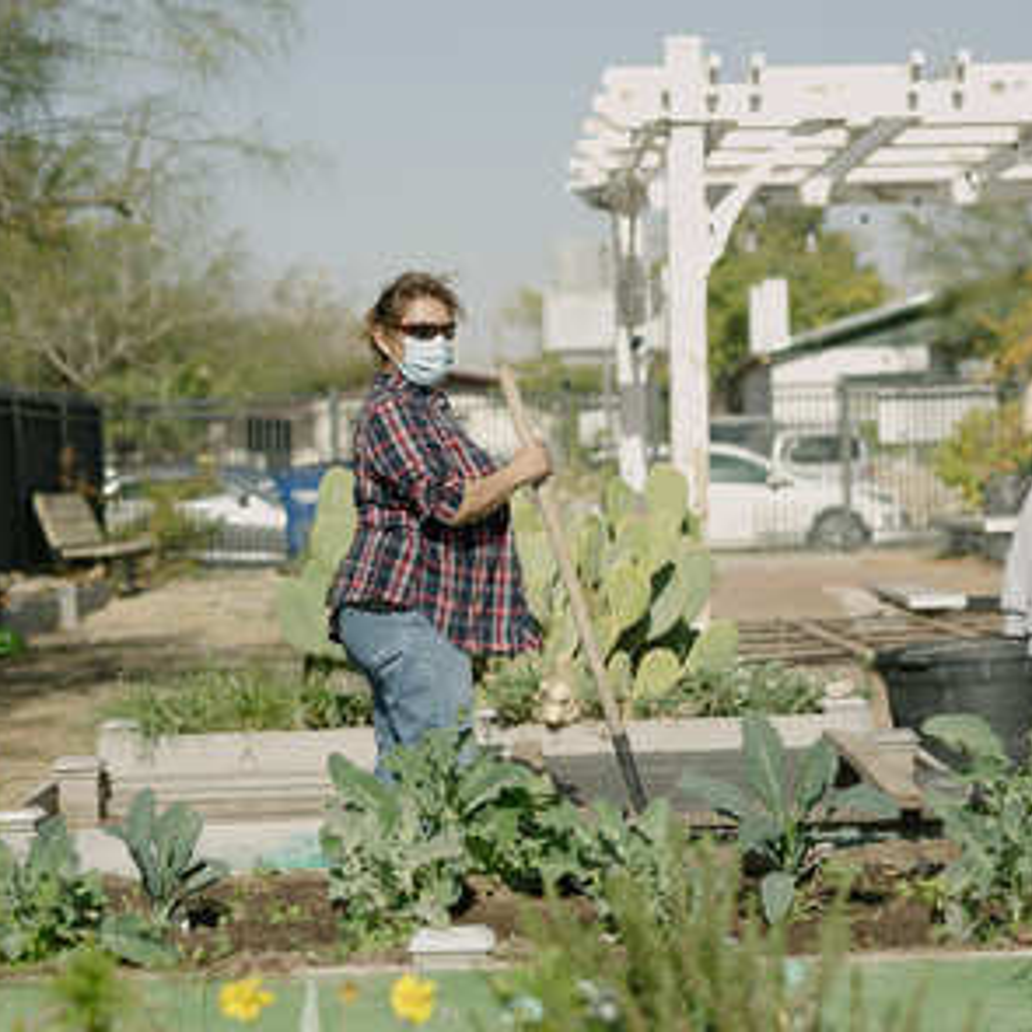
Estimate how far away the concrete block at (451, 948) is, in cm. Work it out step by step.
Edge pixels: (406, 950), (497, 942)
Actual size ~ 17.9 cm
Size in the image = sqrt((497 - 406)**2 + (950 - 942)**2) = 91 px
Focal length ~ 1900 px
Distance from the camera = focal length * actual size / size in the image = 1900 * 17.9 / 91 = 373.7 cm
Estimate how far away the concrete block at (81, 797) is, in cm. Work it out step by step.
Edge pixels: (80, 755), (80, 829)
Actual size ~ 24.0 cm
Size in the image = 829 - 755 = 74 px
Distance from the camera = focal length * actual size / size in the image = 1900 * 24.0 / 74 = 616.2 cm
